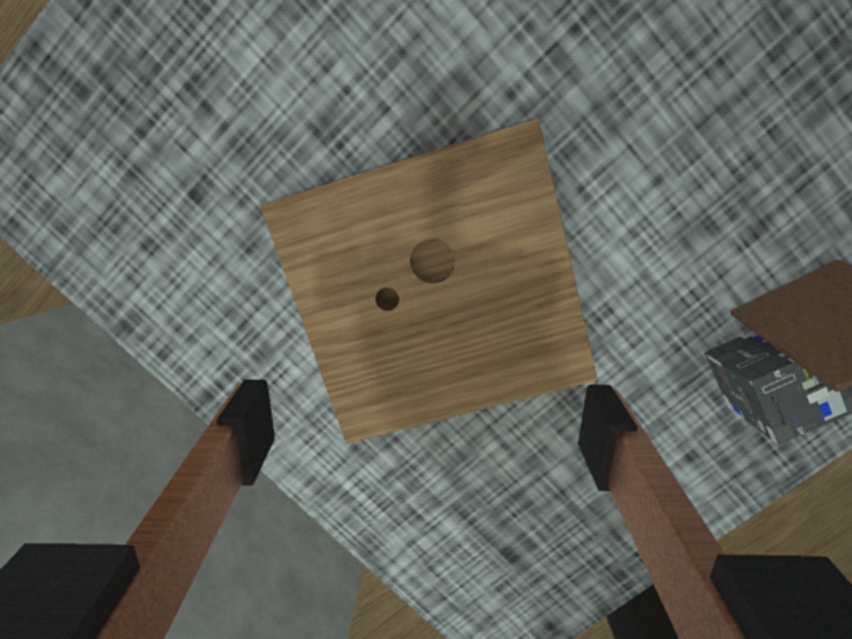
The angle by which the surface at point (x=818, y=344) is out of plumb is 17 degrees.
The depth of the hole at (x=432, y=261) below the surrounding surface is 1 centimeter.
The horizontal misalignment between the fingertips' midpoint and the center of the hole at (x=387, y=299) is 4 centimeters.
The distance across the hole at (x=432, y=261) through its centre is 3 centimeters.
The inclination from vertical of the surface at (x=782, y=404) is 90 degrees.
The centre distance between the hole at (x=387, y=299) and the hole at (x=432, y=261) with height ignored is 4 centimeters.
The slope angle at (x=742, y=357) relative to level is 90 degrees.
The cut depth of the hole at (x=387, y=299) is 2 centimeters.
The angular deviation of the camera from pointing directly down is 14 degrees.
